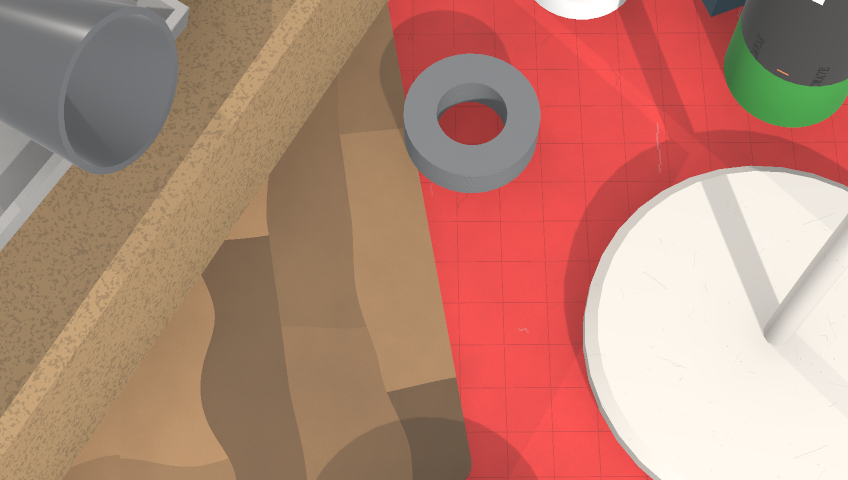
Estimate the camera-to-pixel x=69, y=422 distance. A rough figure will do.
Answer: Around 22 in
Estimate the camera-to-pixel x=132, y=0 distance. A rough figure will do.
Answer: Around 26 in
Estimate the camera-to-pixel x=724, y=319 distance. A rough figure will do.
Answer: Around 24 in
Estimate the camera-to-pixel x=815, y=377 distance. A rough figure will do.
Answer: Around 23 in
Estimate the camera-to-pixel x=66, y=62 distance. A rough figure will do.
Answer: Around 21 in
